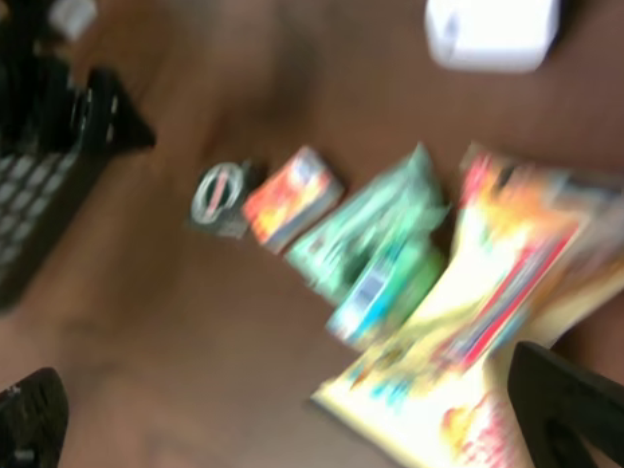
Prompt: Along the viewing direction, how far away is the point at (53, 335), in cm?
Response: From where the picture was taken, the point at (53, 335) is about 50.0 cm away.

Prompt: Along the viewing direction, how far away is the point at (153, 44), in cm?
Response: From where the picture was taken, the point at (153, 44) is about 64.5 cm away.

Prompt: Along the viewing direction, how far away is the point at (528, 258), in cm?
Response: From where the picture was taken, the point at (528, 258) is about 21.7 cm away.

